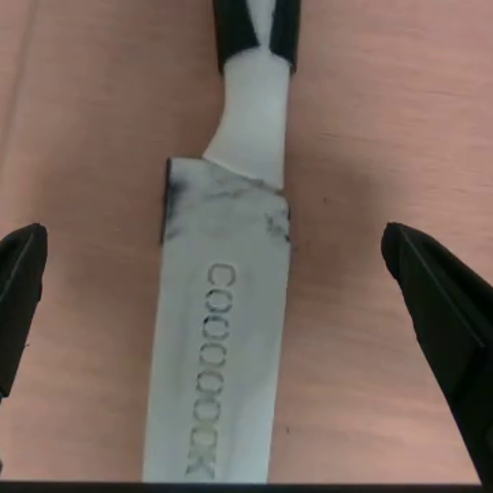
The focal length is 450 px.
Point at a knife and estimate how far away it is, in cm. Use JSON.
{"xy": [228, 210], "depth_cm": 14.2}
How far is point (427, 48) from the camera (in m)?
0.18
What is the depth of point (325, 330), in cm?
17.1
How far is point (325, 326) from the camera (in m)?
0.17
